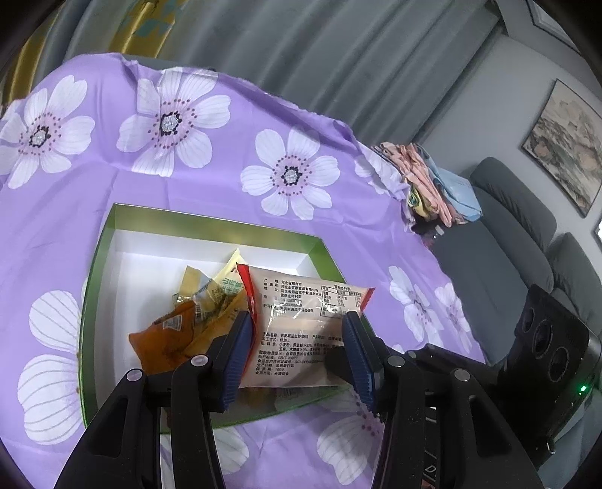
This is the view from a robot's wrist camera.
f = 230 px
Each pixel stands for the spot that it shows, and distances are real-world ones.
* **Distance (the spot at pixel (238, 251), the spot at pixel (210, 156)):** 25.7cm
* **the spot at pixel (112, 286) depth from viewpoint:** 18.0cm
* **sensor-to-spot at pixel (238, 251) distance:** 28.1cm
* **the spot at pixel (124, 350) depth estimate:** 15.1cm
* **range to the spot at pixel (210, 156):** 41.2cm
